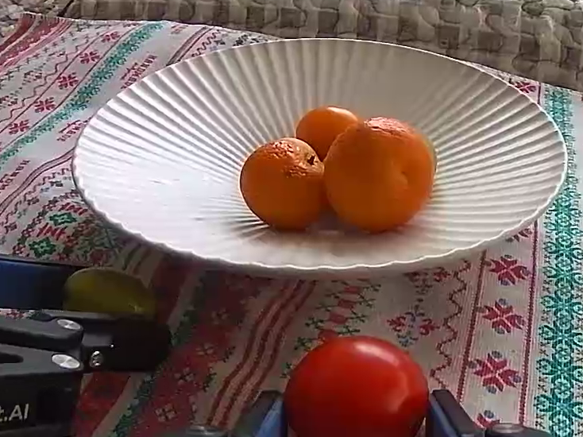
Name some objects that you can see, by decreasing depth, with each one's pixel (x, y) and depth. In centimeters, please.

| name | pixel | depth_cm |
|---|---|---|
| orange fruit | [319, 127] | 26.3 |
| white plate | [161, 162] | 25.0 |
| orange fruit | [281, 182] | 21.9 |
| orange fruit | [379, 173] | 20.6 |

